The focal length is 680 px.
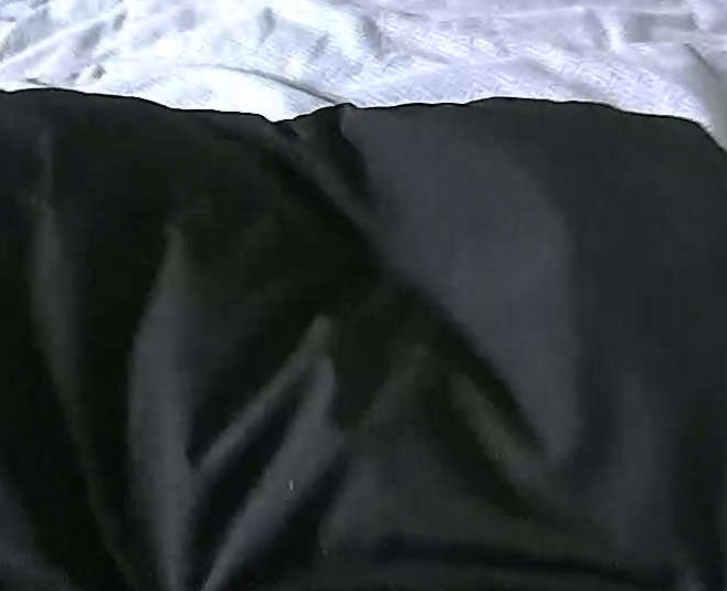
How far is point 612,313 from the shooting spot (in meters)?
0.13

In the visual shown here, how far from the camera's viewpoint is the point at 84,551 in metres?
0.12

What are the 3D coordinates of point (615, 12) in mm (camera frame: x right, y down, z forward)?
(146, -181, 377)

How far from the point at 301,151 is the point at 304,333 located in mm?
58

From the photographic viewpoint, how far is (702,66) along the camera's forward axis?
33.0 centimetres

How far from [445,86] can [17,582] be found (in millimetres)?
291

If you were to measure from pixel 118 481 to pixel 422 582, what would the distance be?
6.2 cm

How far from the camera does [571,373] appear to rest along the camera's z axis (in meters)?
0.12

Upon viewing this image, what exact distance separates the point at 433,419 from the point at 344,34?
310 mm

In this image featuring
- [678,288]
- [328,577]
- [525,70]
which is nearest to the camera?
[328,577]

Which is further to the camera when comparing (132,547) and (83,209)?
(83,209)

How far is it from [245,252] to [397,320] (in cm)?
3.5

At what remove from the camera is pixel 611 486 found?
11.3cm

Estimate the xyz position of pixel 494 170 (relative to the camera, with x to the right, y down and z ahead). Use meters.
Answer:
(0.029, -0.029, 0.151)

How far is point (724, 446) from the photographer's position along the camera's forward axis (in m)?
0.12

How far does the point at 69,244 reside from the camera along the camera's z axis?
0.14m

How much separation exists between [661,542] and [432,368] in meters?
0.05

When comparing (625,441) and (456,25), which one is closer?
(625,441)

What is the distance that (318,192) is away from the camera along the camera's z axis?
0.536 feet

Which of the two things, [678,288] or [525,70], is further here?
[525,70]

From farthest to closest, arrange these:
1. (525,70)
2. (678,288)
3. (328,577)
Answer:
(525,70), (678,288), (328,577)

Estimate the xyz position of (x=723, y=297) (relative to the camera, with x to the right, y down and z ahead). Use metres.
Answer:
(0.077, -0.002, 0.133)

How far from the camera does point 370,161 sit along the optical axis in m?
0.17
